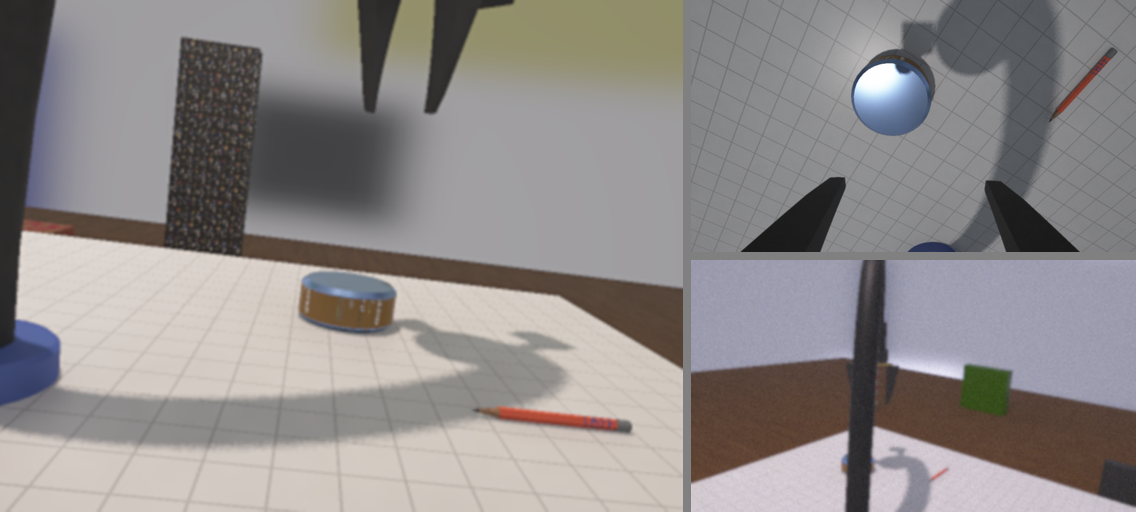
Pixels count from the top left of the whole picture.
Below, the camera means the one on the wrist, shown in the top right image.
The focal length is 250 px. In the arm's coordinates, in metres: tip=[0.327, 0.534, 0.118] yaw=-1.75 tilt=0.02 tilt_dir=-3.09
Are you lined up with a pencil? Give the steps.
Pencil: pixel (1085, 82)
Going straight down, the gripper lands at: (916, 96)
Gap right in the image ~ 0.188 m
Gap up in the image ~ 0.011 m
Image right, in the arm's axes = (cos(yaw), sin(yaw)) = (cos(-1.75), sin(-1.75)) = (-0.178, -0.984)
Image up, in the arm's axes = (-sin(yaw), cos(yaw)) = (0.984, -0.178)
Move = gap right * image right + gap up * image up = 0.188 * (-0.178, -0.984) + 0.011 * (0.984, -0.178) = (-0.023, -0.187) m
Goal = tip + move = (0.327, 0.534) + (-0.023, -0.187) = (0.304, 0.347) m
Distance to move = sqrt((-0.023)**2 + (-0.187)**2) = 0.188 m
Lined up (within 0.02 m)? 0.188 >= 0.02, so no
